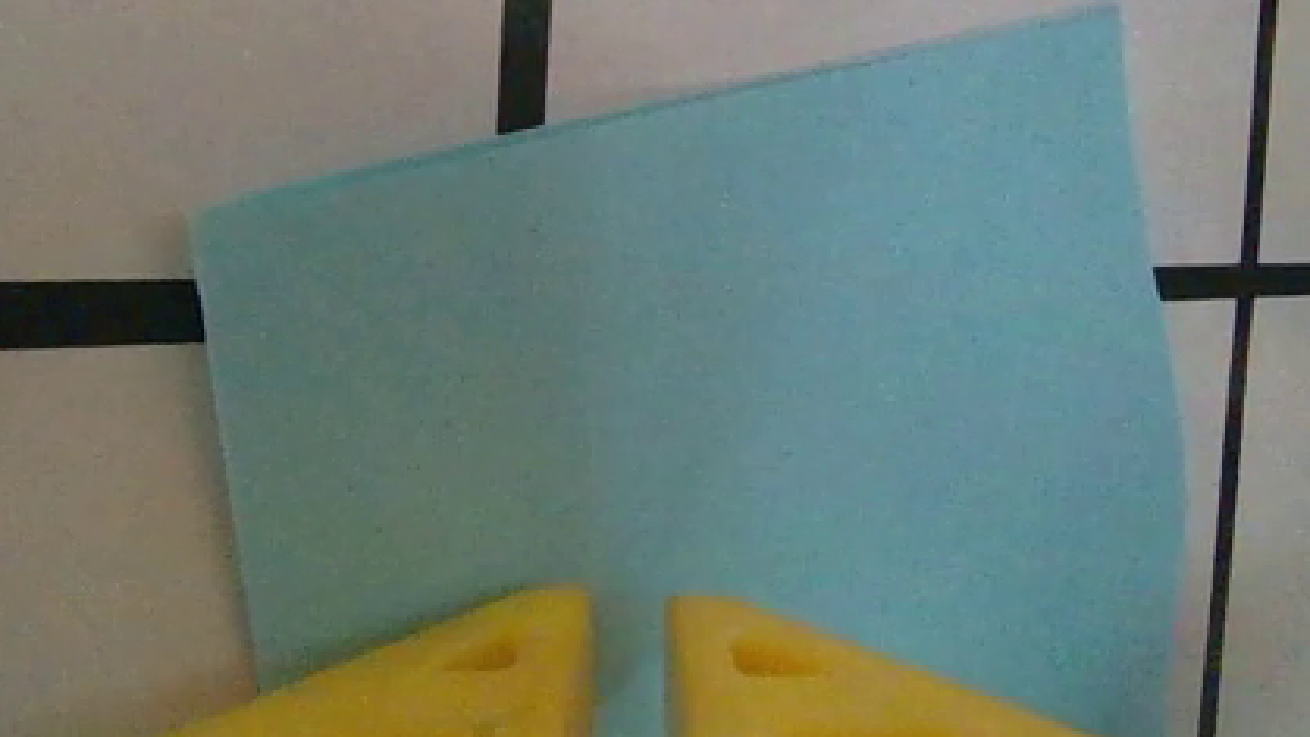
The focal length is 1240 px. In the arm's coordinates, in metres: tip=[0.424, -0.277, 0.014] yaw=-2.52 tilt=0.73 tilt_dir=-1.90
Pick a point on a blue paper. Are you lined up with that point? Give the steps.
Blue paper: pixel (806, 343)
Going straight down, the gripper lands at: (598, 640)
Gap right in the picture ≈ 0.021 m
Gap up in the picture ≈ 0.021 m
Picture right, in the arm's axes = (cos(yaw), sin(yaw)) = (cos(-2.52), sin(-2.52)) = (-0.813, -0.582)
Picture up, in the arm's axes = (-sin(yaw), cos(yaw)) = (0.582, -0.813)
Move = gap right × picture right + gap up × picture up = 0.021 × (-0.813, -0.582) + 0.021 × (0.582, -0.813) = (-0.005, -0.029) m
New position = tip + move = (0.424, -0.277) + (-0.005, -0.029) = (0.419, -0.306) m
Length of the move = √((-0.005)² + (-0.029)²) = 0.029 m
Lined up (within 0.02 m)? 0.029 ≥ 0.02, so no
